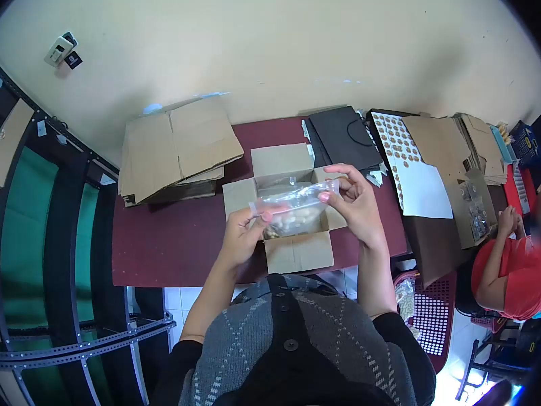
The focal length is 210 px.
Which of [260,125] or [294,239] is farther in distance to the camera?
[260,125]

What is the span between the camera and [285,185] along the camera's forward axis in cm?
70.5

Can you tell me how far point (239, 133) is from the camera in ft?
2.69

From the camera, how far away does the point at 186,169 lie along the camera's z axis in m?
0.61

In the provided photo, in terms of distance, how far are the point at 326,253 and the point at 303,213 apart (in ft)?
0.82

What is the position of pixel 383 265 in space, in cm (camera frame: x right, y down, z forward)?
(19.9, 10.7, 31.0)

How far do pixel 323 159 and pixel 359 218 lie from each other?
49.8 cm

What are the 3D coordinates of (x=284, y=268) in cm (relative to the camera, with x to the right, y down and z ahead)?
(4.1, 18.4, 56.3)

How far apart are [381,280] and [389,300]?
6.7cm

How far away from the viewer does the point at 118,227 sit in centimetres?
69.5

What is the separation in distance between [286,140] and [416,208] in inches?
22.79

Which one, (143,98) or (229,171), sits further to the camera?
(143,98)

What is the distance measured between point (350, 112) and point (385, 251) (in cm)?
69.9

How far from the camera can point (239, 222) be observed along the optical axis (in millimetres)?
319

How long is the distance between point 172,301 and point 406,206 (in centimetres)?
159.4

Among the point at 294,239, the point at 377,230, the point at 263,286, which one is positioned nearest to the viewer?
the point at 377,230

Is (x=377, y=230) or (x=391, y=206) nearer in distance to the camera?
(x=377, y=230)

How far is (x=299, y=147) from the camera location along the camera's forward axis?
0.69m

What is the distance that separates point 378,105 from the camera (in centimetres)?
83.7

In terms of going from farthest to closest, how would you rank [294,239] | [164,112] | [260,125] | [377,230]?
[260,125], [164,112], [294,239], [377,230]

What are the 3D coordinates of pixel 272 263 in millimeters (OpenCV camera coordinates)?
(7, 171, 567)

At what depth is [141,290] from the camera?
3.960 feet

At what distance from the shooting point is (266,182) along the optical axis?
2.279 feet
